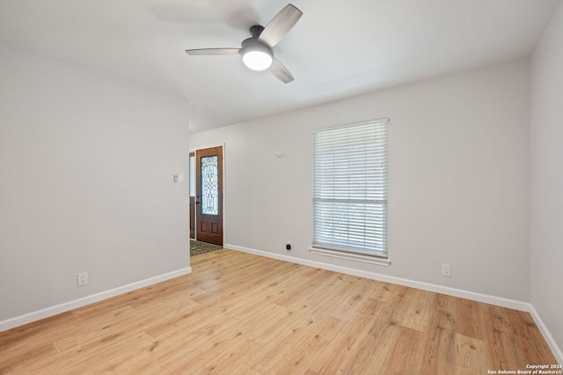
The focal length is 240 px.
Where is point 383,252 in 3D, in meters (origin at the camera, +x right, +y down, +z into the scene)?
(1.38, 0.88, 3.32)

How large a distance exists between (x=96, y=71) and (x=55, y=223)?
5.60 ft

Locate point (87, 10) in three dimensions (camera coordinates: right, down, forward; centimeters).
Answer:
(-144, -131, 181)

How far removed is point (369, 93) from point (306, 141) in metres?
1.16

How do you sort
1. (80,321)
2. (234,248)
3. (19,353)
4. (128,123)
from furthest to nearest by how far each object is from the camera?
(234,248) → (128,123) → (80,321) → (19,353)

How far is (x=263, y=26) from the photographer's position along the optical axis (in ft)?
6.55

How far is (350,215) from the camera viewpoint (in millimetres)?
3607

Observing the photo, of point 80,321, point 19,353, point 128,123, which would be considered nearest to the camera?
point 19,353

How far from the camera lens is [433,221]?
9.71ft

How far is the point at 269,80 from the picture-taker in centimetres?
302

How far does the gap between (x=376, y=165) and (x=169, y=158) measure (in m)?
2.90

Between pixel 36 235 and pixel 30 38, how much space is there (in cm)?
179

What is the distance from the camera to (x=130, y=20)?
6.32 feet

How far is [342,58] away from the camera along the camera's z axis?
2.50m

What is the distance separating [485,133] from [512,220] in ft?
3.13

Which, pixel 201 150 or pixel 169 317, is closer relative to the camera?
pixel 169 317

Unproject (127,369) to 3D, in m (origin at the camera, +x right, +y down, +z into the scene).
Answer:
(-1.07, 1.26, 1.70)

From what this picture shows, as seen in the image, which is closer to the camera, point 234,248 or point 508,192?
point 508,192

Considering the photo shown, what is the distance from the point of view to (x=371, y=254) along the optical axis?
3.40 metres

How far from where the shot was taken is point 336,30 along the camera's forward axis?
205cm

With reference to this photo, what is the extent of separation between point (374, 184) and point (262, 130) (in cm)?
230

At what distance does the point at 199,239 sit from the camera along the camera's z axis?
5875 millimetres

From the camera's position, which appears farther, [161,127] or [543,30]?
[161,127]
